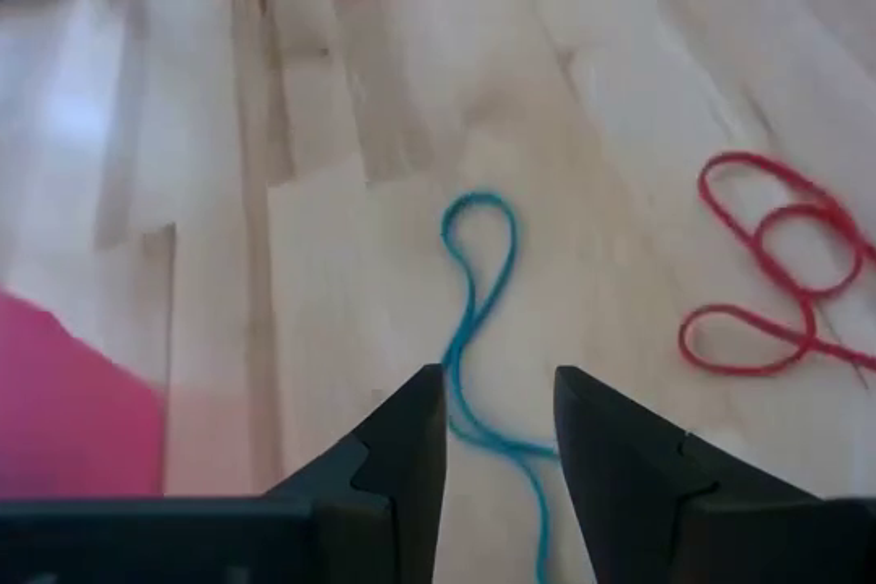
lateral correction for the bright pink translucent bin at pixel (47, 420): left 12 centimetres
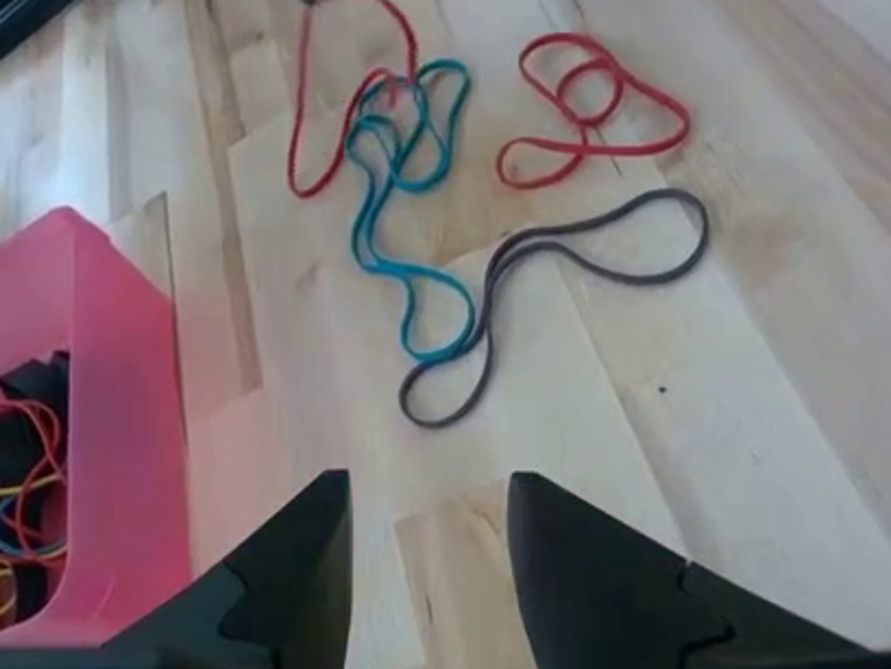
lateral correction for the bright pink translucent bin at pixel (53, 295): left 17 centimetres
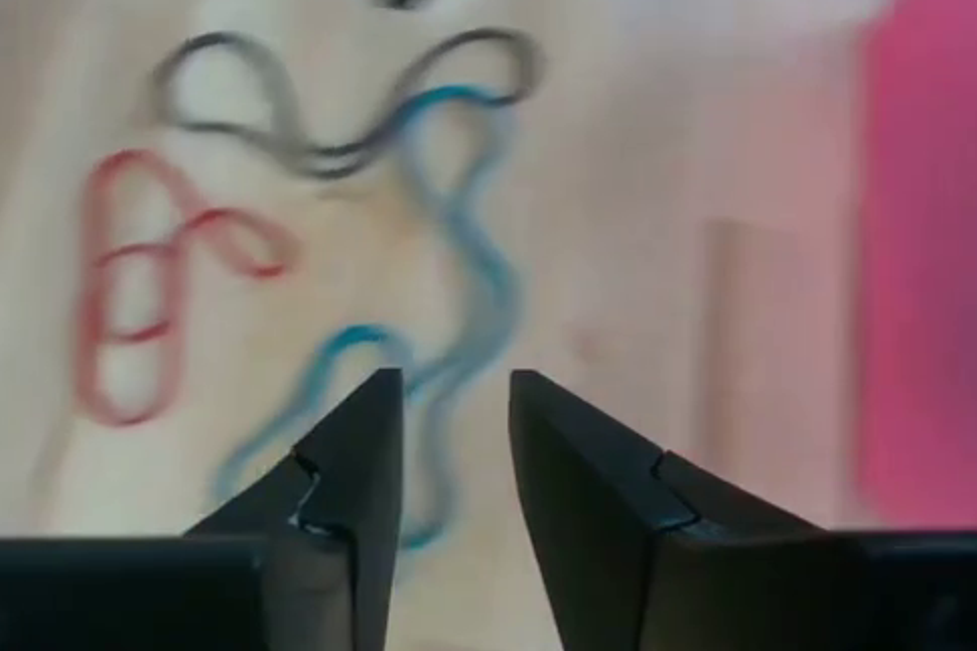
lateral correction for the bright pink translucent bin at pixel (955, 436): right 11 centimetres
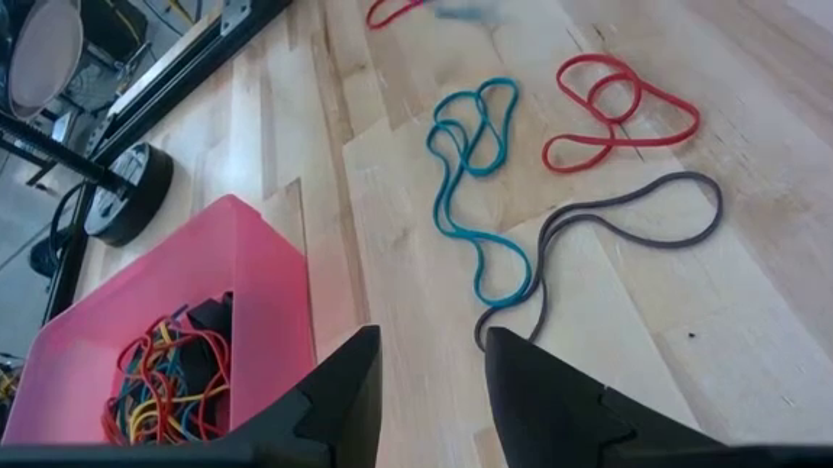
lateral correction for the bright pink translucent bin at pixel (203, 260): left 15 centimetres
